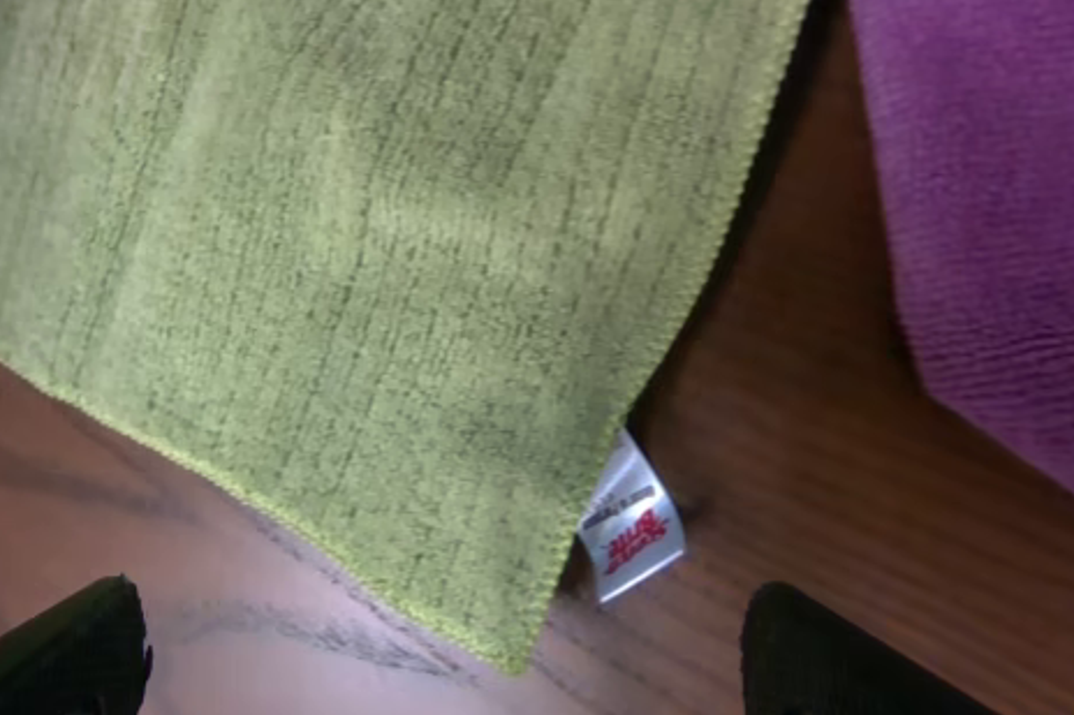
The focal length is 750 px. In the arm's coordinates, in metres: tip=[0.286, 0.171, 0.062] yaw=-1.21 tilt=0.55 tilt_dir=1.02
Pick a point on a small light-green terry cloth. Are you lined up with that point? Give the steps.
Small light-green terry cloth: pixel (306, 195)
Going straight down, the gripper lands at: (536, 543)
Offset right in the image: about -0.062 m
Offset up in the image: about 0.077 m
Image right, in the arm's axes = (cos(yaw), sin(yaw)) = (cos(-1.21), sin(-1.21)) = (0.353, -0.936)
Image up, in the arm's axes = (-sin(yaw), cos(yaw)) = (0.936, 0.353)
Move = offset right * image right + offset up * image up = -0.062 * (0.353, -0.936) + 0.077 * (0.936, 0.353) = (0.050, 0.085) m
Target = tip + move = (0.286, 0.171) + (0.050, 0.085) = (0.336, 0.256) m
Distance to move = sqrt(0.050^2 + 0.085^2) = 0.099 m
Lined up (within 0.02 m)? 0.099 >= 0.02, so no
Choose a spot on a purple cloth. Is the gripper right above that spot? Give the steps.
Purple cloth: pixel (1021, 45)
Going straight down, the gripper lands at: (536, 543)
Offset right in the image: about 0.079 m
Offset up in the image: about 0.089 m
Image right, in the arm's axes = (cos(yaw), sin(yaw)) = (cos(-1.21), sin(-1.21)) = (0.353, -0.936)
Image up, in the arm's axes = (-sin(yaw), cos(yaw)) = (0.936, 0.353)
Move = offset right * image right + offset up * image up = 0.079 * (0.353, -0.936) + 0.089 * (0.936, 0.353) = (0.111, -0.043) m
Target = tip + move = (0.286, 0.171) + (0.111, -0.043) = (0.397, 0.128) m
Distance to move = sqrt(0.111^2 + (-0.043)^2) = 0.119 m
Lined up (within 0.02 m)? 0.119 >= 0.02, so no
